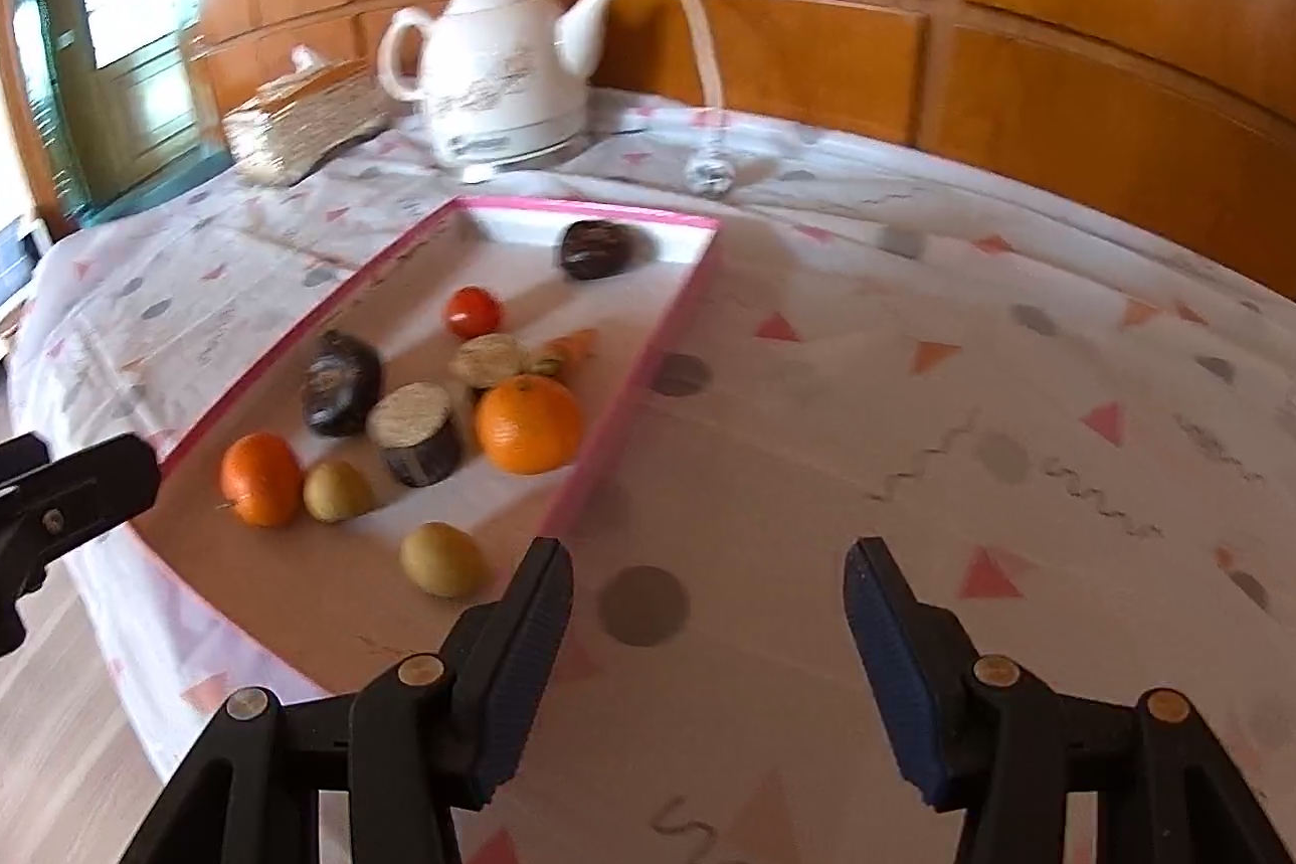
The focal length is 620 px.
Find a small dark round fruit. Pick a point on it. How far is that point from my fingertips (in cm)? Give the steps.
Where the fingertips would meet: pixel (711, 555), depth ≈ 12.9 cm
Small dark round fruit: pixel (594, 247), depth ≈ 33.5 cm
Forward = object depth − fingertip depth = 33.5 − 12.9 = 20.6 cm
Right of the fingertips ≈ -6.3 cm
Down from the fingertips ≈ -11.3 cm
Distance = √(forward² + right² + down²) = √(20.6² + (-6.3)² + (-11.3)²) = 24.3 cm
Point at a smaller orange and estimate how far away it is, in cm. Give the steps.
Location: (527, 420)
Edge pixels: (528, 374), (528, 474)
Size in the image = 474 − 374 = 100 px
Real size ≈ 3.7 cm
Distance = focal length × real size / size in the image = 620 × 3.7 / 100 = 22.9 cm
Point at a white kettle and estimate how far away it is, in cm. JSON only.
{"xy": [505, 66], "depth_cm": 42.3}
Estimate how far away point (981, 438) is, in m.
0.265
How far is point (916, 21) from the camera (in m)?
0.403
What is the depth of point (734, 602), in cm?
20.1
